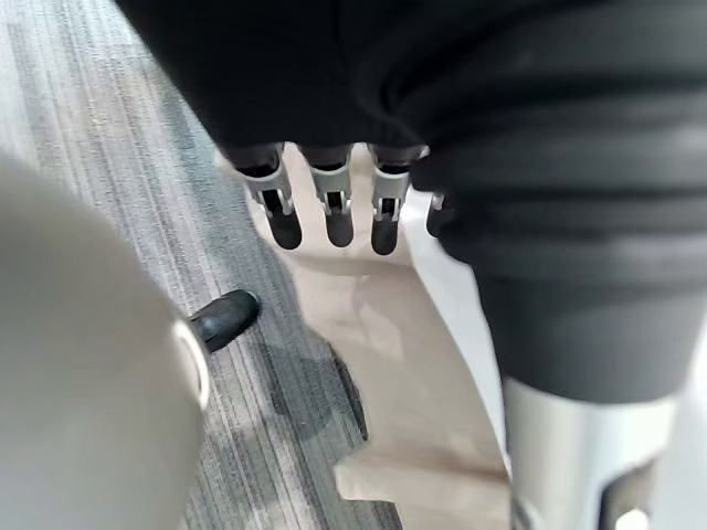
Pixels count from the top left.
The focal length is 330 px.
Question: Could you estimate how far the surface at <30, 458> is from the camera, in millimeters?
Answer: 141

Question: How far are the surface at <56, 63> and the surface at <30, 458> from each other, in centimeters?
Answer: 70.4

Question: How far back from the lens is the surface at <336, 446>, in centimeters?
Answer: 54.8

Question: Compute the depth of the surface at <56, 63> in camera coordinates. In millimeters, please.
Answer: 551

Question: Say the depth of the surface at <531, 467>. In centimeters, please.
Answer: 7.1

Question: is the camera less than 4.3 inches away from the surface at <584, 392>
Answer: yes

